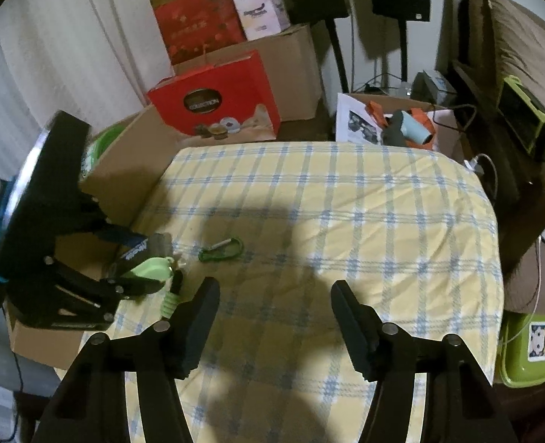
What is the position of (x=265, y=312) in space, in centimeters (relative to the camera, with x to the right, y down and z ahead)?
(-0.5, 6.7, 16.3)

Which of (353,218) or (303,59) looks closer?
(353,218)

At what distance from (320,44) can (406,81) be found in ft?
1.162

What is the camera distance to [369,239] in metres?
0.176

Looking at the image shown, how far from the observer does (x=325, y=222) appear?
0.196 metres

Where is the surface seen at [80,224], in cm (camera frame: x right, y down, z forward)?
(-15.5, 0.3, 13.9)

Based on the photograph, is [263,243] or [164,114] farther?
[164,114]

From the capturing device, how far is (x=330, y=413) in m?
0.108

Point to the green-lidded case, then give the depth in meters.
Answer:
(148, 271), 0.166 meters

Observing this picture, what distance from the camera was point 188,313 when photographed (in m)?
0.080

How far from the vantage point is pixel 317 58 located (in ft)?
2.420

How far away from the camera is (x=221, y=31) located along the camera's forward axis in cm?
43.5

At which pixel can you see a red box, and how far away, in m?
(212,100), 0.512 m

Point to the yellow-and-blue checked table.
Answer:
[355, 216]

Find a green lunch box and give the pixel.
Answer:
(530, 347)

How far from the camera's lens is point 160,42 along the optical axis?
1.469ft

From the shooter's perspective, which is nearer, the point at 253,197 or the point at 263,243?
the point at 263,243

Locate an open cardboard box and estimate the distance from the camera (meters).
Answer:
[130, 174], 0.253 meters

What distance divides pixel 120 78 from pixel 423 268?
2.036 ft

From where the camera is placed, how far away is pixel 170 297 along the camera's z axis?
179 millimetres

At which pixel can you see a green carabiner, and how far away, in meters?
[223, 253], 0.203 meters

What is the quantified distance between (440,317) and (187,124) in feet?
2.238

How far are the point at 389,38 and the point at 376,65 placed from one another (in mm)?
140
